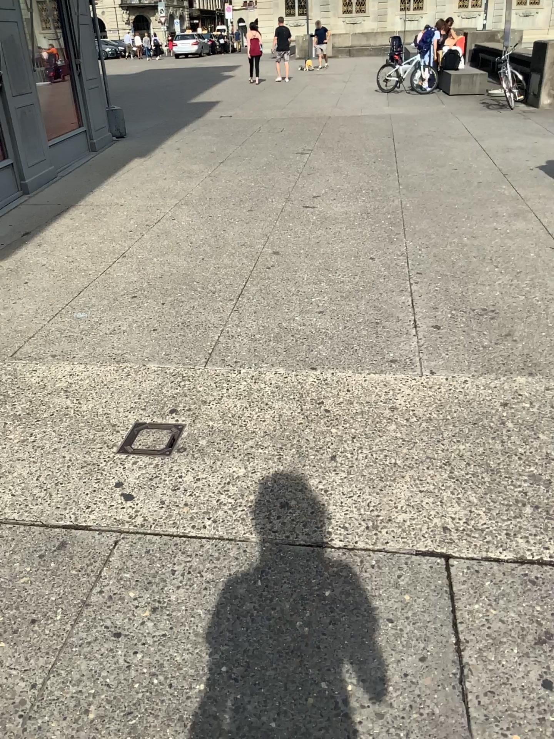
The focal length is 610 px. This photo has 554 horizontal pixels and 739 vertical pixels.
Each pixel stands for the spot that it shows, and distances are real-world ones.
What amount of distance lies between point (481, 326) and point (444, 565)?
1.90 m

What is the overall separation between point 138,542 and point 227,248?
3143mm

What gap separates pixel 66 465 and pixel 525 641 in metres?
1.83

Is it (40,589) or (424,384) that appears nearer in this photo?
(40,589)

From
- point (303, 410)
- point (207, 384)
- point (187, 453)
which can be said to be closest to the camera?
point (187, 453)

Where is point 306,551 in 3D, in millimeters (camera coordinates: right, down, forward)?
(101, 640, 2068)

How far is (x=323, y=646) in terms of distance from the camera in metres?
1.73

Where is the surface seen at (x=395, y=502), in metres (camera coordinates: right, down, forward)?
(0.44, 0.52, 2.28)

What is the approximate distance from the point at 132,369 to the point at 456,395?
66.0 inches

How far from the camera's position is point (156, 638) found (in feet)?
5.83

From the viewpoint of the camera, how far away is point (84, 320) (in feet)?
12.7

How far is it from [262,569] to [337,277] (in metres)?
2.63

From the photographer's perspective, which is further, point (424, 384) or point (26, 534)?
point (424, 384)

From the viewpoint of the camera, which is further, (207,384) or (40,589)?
(207,384)

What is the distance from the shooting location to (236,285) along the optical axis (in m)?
4.23

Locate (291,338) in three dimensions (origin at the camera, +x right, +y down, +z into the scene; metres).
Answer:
(0.09, -0.14, 3.53)

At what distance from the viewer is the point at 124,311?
3.95m

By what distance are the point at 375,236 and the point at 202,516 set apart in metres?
3.25

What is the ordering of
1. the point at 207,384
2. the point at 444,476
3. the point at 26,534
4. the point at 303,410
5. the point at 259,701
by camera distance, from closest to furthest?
the point at 259,701 → the point at 26,534 → the point at 444,476 → the point at 303,410 → the point at 207,384

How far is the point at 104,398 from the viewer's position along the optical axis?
10.0 ft

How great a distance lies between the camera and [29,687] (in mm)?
1661

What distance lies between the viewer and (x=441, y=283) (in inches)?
161

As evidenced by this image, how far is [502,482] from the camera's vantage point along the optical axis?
2.34 metres
